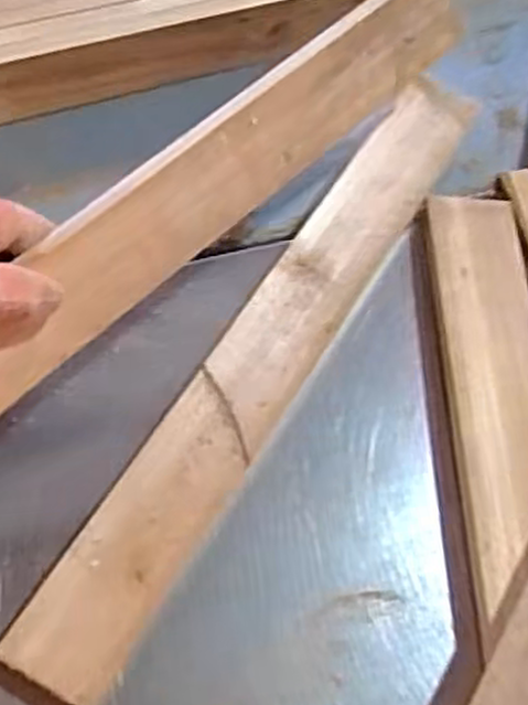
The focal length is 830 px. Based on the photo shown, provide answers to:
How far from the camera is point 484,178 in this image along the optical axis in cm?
63.7

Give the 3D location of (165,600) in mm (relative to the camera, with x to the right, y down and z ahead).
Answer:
(-54, 137, 464)

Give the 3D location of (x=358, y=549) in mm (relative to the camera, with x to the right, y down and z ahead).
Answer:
(55, 114, 489)

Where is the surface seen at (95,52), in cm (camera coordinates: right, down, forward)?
(-12.9, -22.9, 62.2)

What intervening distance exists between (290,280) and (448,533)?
18.5 cm

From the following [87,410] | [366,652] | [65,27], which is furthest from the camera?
[65,27]

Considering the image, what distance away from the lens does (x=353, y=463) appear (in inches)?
19.85

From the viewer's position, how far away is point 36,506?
504 mm

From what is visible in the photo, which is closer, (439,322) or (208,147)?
(208,147)

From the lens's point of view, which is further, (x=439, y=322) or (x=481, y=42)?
(x=481, y=42)

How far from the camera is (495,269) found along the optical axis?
553 millimetres

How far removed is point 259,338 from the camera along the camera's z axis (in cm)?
52.6

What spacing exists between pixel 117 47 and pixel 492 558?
44.9cm

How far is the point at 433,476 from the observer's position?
0.510m

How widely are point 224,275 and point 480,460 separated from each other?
0.209 metres

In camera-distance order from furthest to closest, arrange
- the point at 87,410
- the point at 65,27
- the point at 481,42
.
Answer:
the point at 481,42 > the point at 65,27 > the point at 87,410

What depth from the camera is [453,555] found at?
1.605 ft

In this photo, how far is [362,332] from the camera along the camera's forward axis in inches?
21.01

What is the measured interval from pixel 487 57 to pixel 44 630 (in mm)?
583

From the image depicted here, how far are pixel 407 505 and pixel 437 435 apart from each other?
0.048 m

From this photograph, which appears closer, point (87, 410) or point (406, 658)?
point (406, 658)

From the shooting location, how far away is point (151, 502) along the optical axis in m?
0.478

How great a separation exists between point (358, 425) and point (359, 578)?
0.293 ft
